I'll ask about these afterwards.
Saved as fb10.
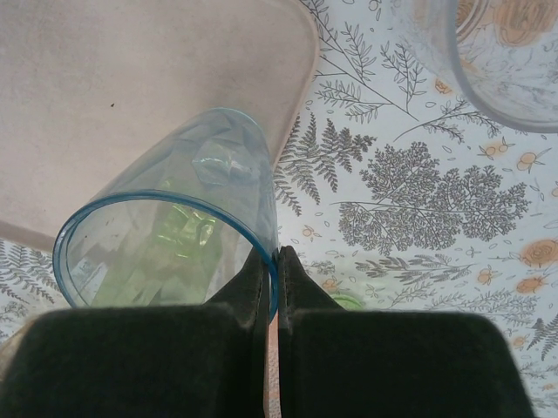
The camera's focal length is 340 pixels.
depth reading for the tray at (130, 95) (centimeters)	24.9
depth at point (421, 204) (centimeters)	28.6
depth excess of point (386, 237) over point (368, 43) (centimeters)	7.7
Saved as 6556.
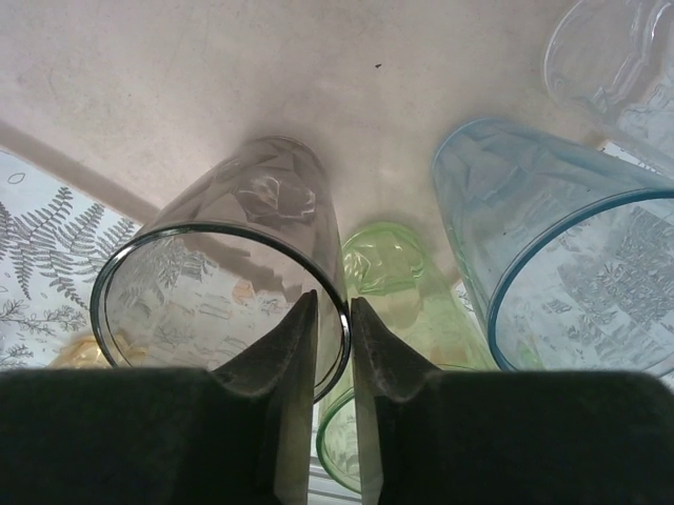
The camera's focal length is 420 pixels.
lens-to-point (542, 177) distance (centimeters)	14.1
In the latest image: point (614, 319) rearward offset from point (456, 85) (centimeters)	8.9
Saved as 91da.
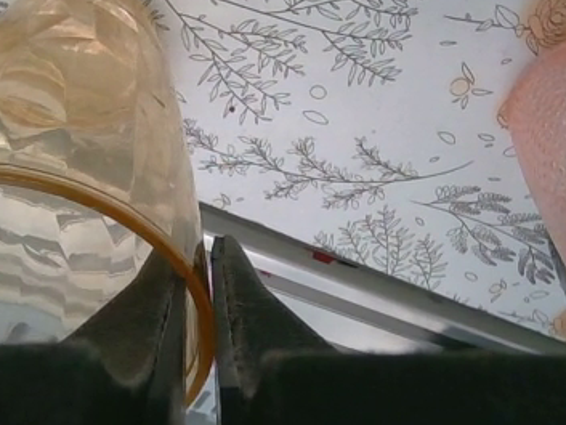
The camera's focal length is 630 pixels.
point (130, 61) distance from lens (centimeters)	16.7
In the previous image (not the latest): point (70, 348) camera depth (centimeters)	31.9
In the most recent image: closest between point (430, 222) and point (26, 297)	point (26, 297)
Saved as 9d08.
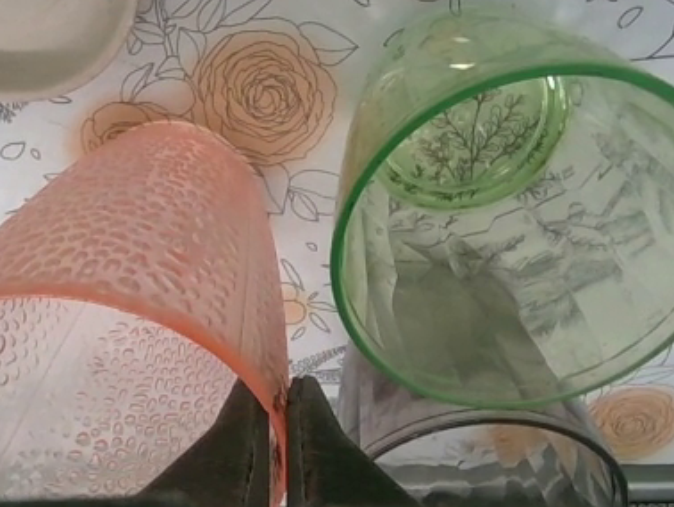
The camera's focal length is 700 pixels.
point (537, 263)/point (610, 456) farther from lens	point (537, 263)
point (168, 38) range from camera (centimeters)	18.4
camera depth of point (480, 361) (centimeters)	15.7
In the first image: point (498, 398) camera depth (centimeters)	3.0
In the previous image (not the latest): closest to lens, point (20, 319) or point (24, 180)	point (24, 180)
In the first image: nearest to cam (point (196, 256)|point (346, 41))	point (196, 256)
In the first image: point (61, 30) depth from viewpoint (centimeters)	22.9
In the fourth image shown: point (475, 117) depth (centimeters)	19.8
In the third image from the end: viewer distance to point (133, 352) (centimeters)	14.6
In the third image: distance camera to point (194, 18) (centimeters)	22.3
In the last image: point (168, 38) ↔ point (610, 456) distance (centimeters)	14.8
